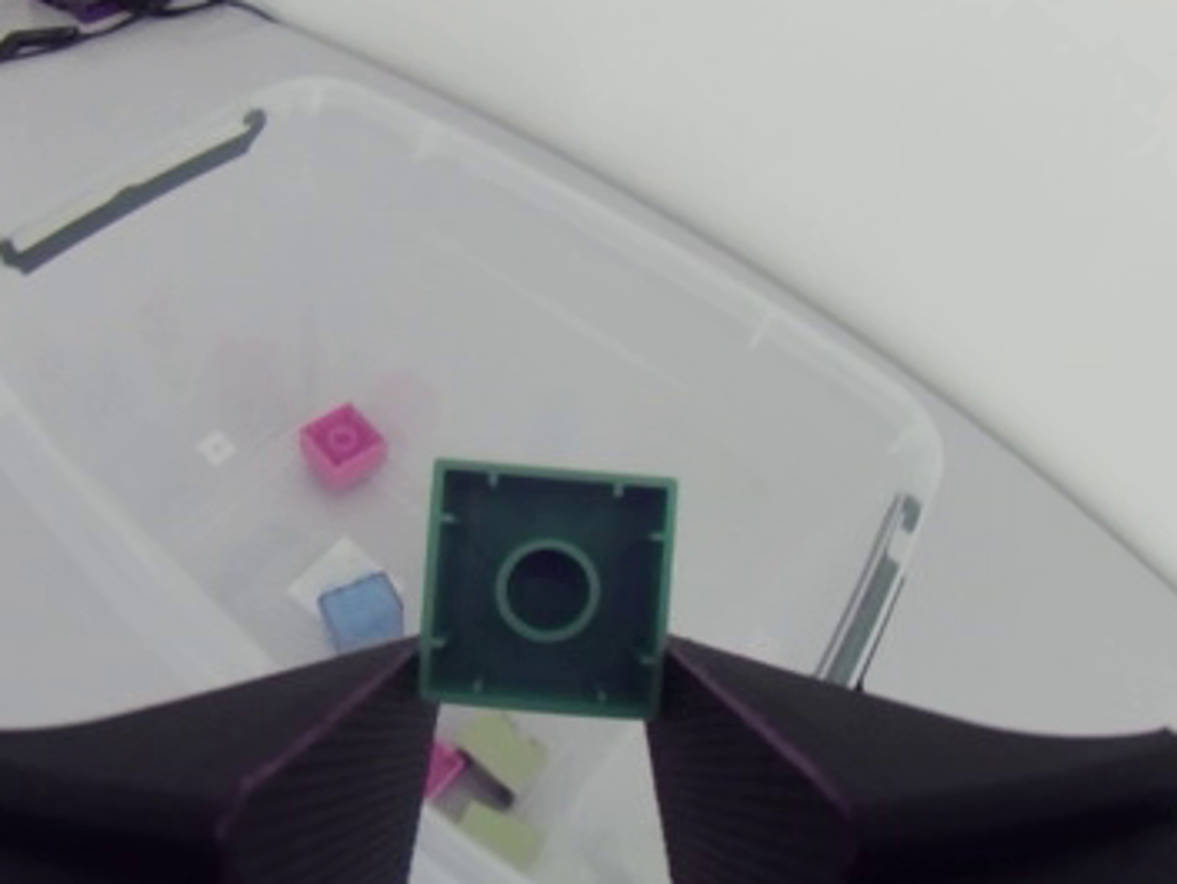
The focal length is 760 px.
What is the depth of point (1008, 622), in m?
0.392
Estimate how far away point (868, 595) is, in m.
0.188
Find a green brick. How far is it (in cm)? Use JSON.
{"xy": [551, 585], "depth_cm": 9.8}
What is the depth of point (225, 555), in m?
0.332
